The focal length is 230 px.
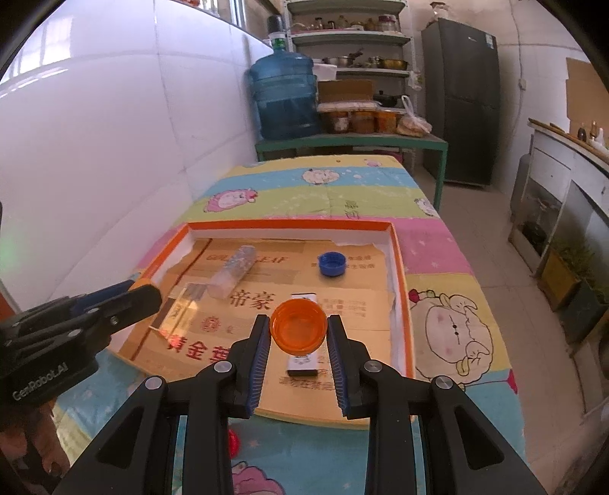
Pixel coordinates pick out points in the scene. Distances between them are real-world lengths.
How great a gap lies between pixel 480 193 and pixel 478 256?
985 millimetres

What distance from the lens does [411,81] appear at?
128.7 cm

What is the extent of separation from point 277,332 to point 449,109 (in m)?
1.986

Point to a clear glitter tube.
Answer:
[232, 275]

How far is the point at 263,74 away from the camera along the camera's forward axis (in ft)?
2.336

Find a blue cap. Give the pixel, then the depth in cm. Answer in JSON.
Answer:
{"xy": [332, 264], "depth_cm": 25.8}

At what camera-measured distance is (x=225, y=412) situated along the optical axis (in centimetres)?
6.4

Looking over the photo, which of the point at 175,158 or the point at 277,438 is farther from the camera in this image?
the point at 175,158

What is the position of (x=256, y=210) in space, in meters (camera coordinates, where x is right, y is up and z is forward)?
(-0.078, 0.089, 0.410)

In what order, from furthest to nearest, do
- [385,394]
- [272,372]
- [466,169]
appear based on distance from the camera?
[466,169], [272,372], [385,394]

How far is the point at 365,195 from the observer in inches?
16.13

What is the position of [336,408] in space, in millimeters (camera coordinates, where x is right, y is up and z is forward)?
(27, -110, 149)

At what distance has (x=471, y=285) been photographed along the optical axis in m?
0.219

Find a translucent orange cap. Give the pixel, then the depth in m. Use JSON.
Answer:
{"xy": [298, 327], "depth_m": 0.121}

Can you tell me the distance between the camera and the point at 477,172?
4.900 ft

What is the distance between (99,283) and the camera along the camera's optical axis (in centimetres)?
25.8

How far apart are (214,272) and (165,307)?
0.265 feet

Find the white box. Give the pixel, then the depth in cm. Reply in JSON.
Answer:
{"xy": [302, 366], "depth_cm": 16.8}

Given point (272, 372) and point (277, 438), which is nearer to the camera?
point (277, 438)

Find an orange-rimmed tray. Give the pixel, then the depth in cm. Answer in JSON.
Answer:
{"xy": [289, 224], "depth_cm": 30.6}

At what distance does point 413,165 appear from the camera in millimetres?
1811

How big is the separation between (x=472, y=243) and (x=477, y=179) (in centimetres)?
97.7
